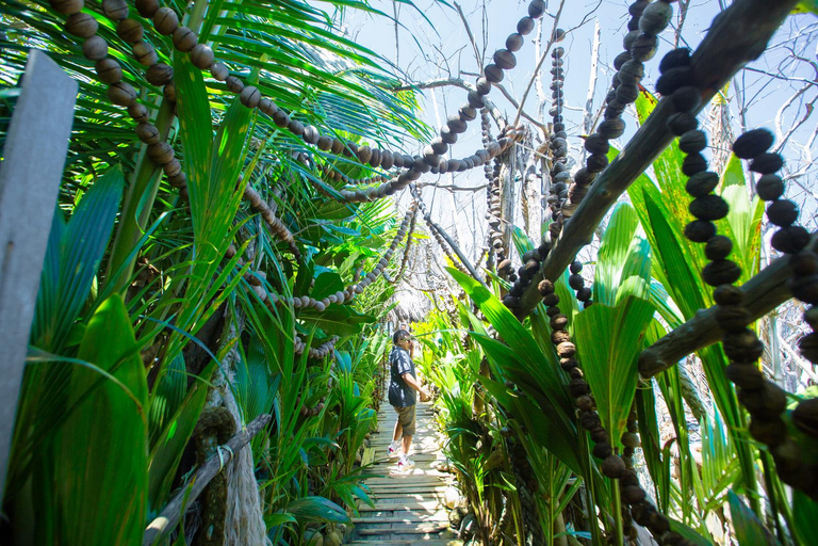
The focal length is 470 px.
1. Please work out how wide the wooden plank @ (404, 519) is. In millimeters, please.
66 millimeters
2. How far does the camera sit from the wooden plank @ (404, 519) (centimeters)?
468.4 centimeters
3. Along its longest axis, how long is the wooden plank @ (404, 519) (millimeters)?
977 millimeters
